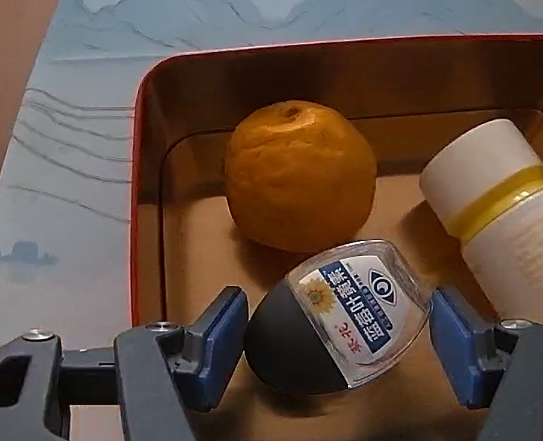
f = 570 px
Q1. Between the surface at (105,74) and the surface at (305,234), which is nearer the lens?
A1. the surface at (305,234)

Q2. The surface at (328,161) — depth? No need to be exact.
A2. about 7 inches

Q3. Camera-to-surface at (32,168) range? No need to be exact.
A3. about 10 inches

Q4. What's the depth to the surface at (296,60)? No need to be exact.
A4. about 8 inches

